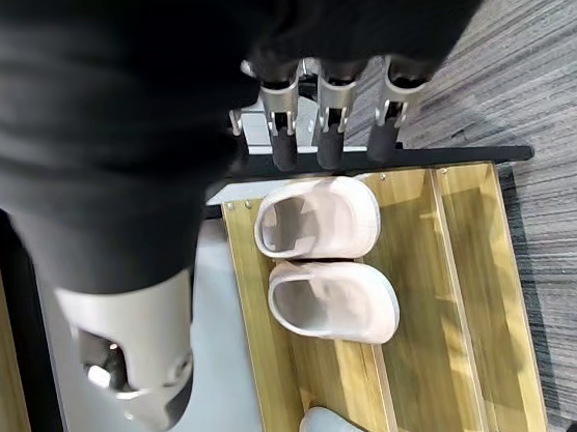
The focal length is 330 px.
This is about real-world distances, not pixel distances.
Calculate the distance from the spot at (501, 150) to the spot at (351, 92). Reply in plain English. The real-world distance between the spot at (501, 150) and the spot at (351, 92) is approximately 52.5 cm.
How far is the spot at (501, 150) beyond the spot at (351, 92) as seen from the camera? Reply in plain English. The spot at (501, 150) is farther from the camera than the spot at (351, 92) by 41.3 cm.
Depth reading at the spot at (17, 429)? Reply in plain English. Looking through the camera, the spot at (17, 429) is about 20.6 cm away.
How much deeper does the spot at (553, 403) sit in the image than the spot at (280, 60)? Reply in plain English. The camera's distance to the spot at (553, 403) is greater than its distance to the spot at (280, 60) by 54.7 cm.
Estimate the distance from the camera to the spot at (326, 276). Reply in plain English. The depth at the spot at (326, 276) is 39.8 cm.
